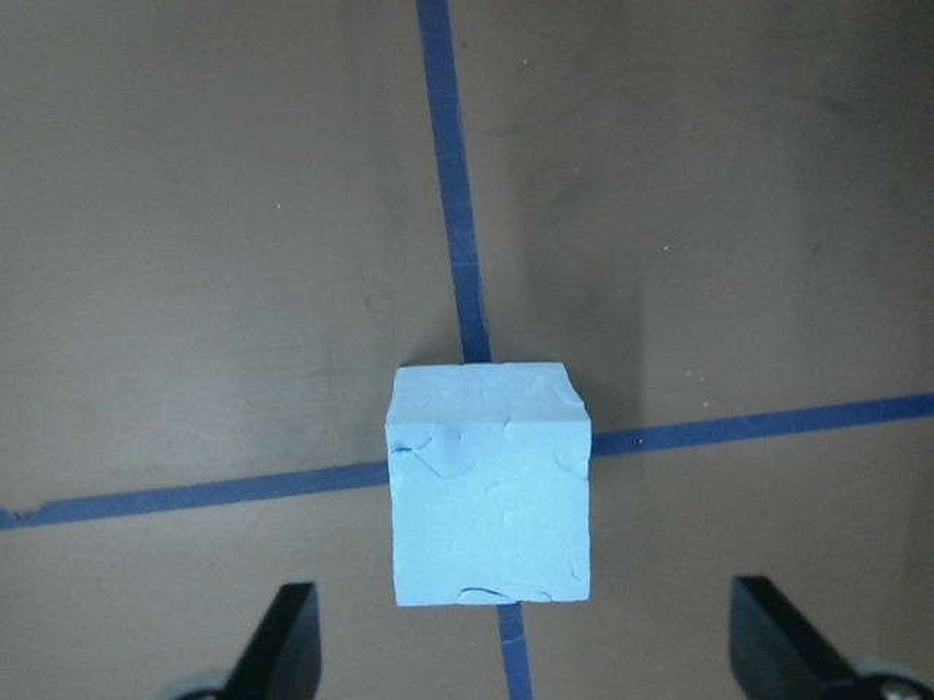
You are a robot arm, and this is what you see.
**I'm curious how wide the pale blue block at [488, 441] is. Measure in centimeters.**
Around 5.8 centimeters

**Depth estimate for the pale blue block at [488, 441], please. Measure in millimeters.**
Around 196 millimeters

